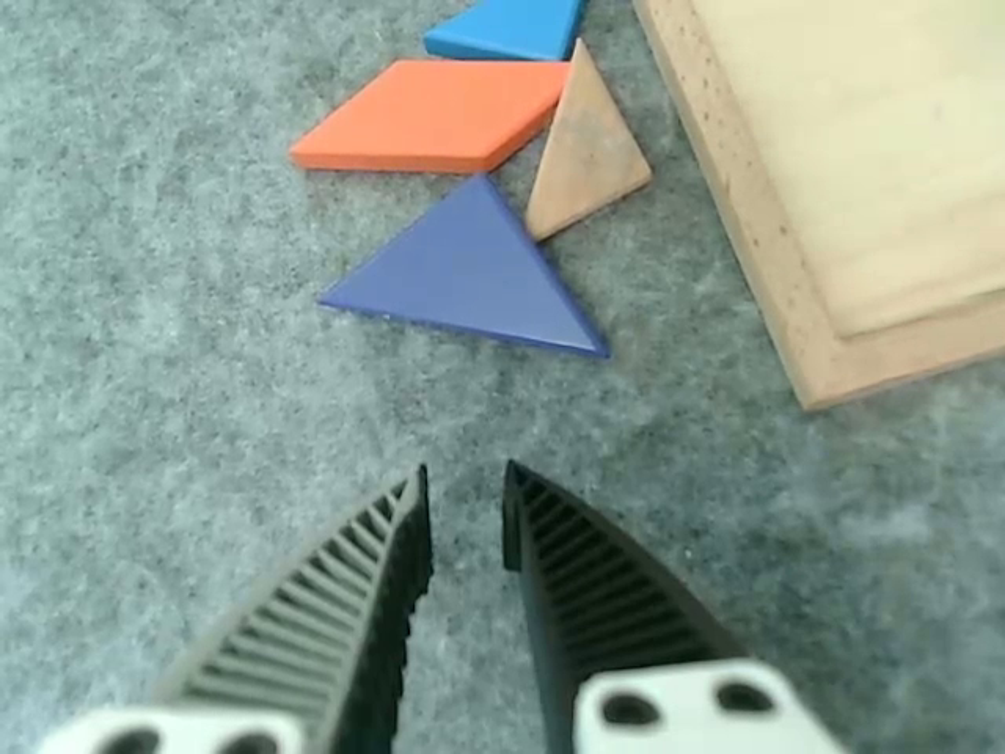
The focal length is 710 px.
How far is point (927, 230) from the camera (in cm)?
14.6
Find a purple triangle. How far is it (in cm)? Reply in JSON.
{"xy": [473, 275], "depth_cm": 15.4}
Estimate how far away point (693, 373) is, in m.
0.15
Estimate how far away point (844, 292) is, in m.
0.15
